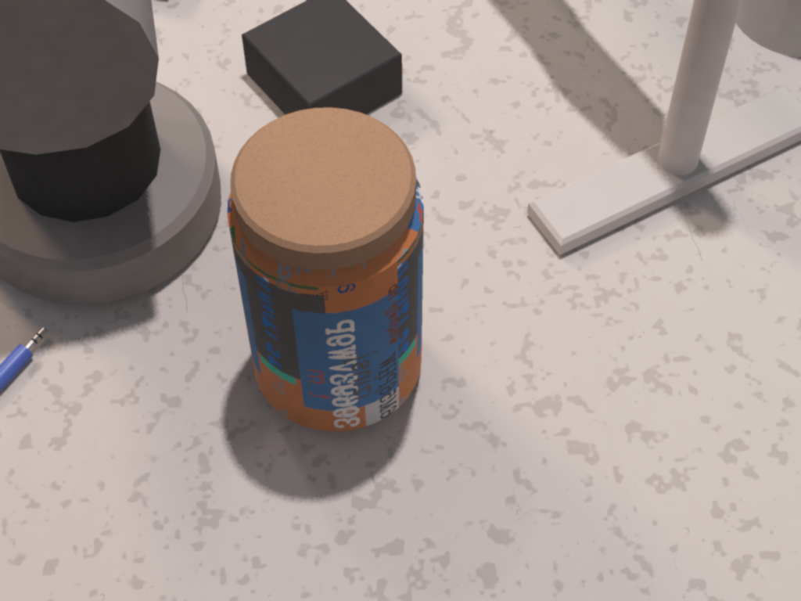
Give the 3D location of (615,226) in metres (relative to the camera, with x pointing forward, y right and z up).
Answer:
(0.699, 0.107, 0.037)

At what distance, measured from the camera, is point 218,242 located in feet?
2.295

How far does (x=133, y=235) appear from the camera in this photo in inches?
25.93

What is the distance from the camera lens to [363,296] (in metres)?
0.548

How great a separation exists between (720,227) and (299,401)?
23.6cm

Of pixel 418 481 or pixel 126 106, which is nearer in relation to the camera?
pixel 126 106

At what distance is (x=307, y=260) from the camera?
0.529m

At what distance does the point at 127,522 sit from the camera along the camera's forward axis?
24.22 inches

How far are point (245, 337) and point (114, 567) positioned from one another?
0.127 meters

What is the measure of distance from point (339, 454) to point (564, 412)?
10.5 cm

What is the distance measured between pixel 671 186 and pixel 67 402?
31.2 cm

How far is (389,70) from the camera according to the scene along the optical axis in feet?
2.397

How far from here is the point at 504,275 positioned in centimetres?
68.8

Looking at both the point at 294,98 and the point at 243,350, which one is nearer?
the point at 243,350

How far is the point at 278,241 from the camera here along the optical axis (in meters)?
0.526

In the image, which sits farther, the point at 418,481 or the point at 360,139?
the point at 418,481

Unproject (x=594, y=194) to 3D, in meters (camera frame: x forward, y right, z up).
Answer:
(0.700, 0.096, 0.053)
